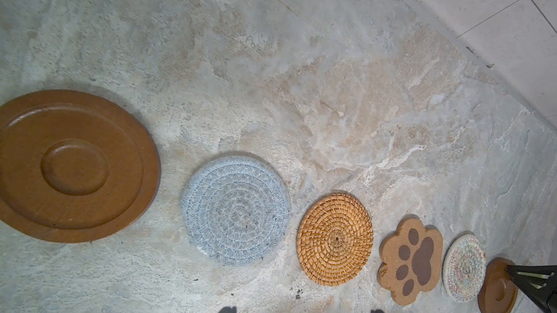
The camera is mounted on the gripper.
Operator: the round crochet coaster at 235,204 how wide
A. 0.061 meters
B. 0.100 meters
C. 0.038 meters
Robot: B
